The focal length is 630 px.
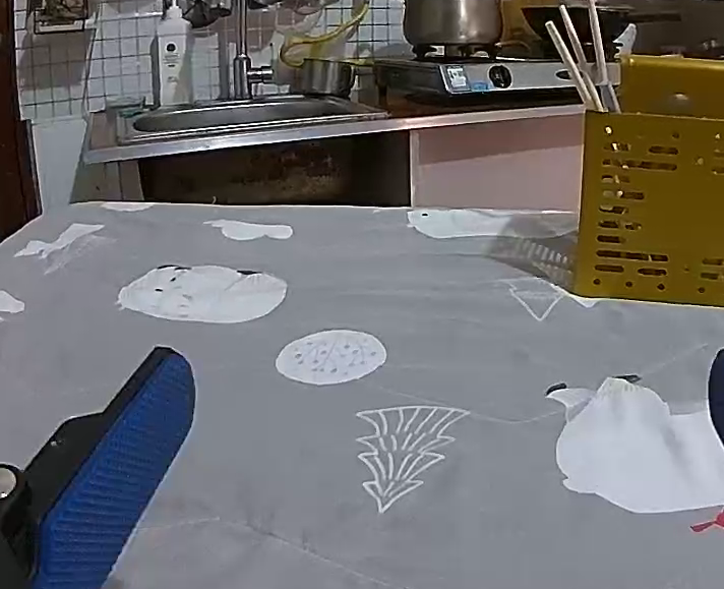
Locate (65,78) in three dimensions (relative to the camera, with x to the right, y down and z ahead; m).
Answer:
(-0.764, -0.501, 1.395)

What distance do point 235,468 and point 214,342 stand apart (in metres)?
0.12

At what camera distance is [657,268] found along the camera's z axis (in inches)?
15.38

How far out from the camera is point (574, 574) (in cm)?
20.1

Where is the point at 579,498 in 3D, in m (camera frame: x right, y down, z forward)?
(0.085, 0.087, 0.238)

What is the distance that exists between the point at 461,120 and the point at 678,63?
81.4 cm

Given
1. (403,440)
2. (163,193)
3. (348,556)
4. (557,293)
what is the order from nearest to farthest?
(348,556) < (403,440) < (557,293) < (163,193)

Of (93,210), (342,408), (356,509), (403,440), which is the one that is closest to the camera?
(356,509)

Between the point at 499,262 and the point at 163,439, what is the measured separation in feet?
1.28

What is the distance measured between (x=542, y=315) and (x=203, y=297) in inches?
8.96

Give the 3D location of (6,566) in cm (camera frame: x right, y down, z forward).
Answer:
(-4.2, 3.3, 6.0)

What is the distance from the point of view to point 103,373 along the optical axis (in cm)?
33.4

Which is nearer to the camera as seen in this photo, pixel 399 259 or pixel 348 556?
pixel 348 556

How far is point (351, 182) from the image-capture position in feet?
4.23

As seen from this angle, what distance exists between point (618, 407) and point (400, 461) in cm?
11.4

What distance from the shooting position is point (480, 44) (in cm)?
136.3

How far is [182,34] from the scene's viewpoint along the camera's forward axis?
1403 mm

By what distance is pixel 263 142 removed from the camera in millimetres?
1063

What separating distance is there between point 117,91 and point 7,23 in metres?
0.35

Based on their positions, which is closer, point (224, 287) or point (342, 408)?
point (342, 408)

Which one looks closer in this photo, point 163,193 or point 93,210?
point 93,210

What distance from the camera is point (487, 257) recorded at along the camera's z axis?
0.48 m

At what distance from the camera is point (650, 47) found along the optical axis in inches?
77.99
